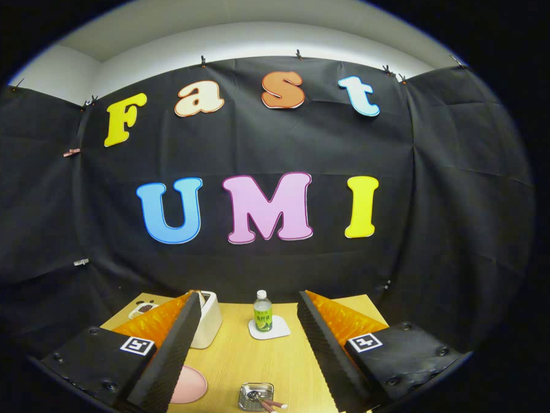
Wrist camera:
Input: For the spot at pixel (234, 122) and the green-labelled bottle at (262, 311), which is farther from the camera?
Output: the spot at pixel (234, 122)
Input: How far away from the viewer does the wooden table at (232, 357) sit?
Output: 43.8 cm
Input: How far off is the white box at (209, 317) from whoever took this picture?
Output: 53.0 cm
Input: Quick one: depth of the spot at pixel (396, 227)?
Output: 84.1 cm
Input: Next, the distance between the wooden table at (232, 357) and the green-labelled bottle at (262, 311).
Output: 21.2 cm
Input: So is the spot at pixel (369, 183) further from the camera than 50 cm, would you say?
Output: yes
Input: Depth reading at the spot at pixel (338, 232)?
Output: 81.7 cm
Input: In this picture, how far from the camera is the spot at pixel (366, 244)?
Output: 83.2 cm
